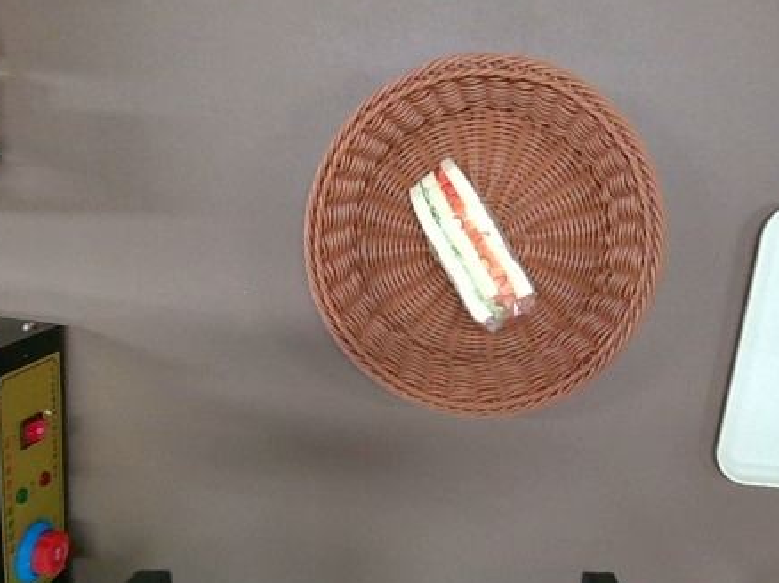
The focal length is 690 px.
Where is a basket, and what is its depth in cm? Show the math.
Location: (557, 164)
Edge pixels: (427, 406), (542, 62)
Apparent size = √((542 − 427)² + (406 − 62)²) = 363 px
Real size ≈ 29.3 cm
Distance = focal length × real size / apparent size = 690 × 29.3 / 363 = 55.7 cm
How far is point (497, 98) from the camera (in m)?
0.565
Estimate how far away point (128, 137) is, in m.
0.605
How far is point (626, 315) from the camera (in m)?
0.581
